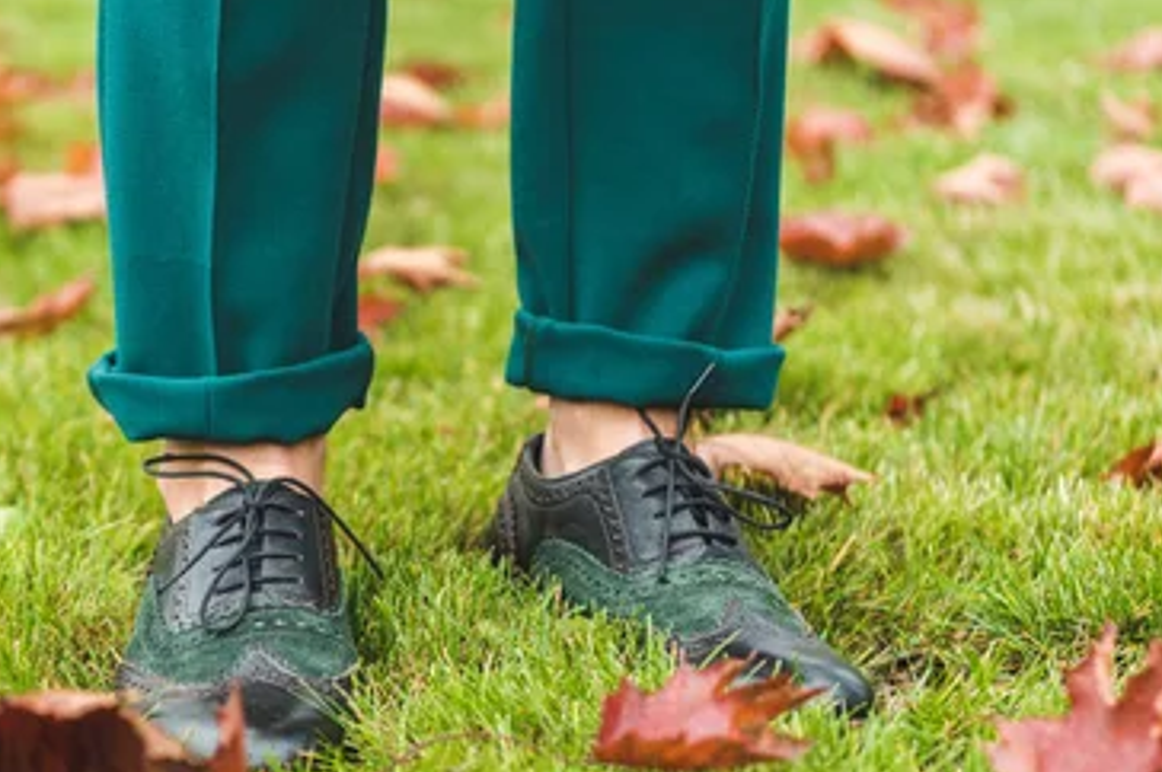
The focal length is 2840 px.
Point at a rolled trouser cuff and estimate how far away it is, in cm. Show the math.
Location: (237, 400)
Edge pixels: (103, 406), (368, 390)
Span in the image = √((368 - 103)² + (406 - 390)²) = 265 px
Actual span ≈ 15.1 cm
Distance = focal length · actual span / span in the image = 2840 · 15.1 / 265 = 161.8 cm
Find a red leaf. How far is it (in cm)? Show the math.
Location: (700, 722)
Edge pixels: (598, 735), (815, 693)
Span in the image = √((815 - 598)² + (735 - 693)²) = 221 px
Actual span ≈ 11.3 cm
Distance = focal length · actual span / span in the image = 2840 · 11.3 / 221 = 145.2 cm
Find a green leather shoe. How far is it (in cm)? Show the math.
Location: (665, 559)
Edge pixels: (515, 470), (873, 690)
Span in the image = √((873 - 515)² + (690 - 470)²) = 420 px
Actual span ≈ 24.9 cm
Distance = focal length · actual span / span in the image = 2840 · 24.9 / 420 = 168.4 cm
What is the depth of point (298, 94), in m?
1.567
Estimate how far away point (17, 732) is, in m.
1.399
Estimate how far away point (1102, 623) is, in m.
1.651
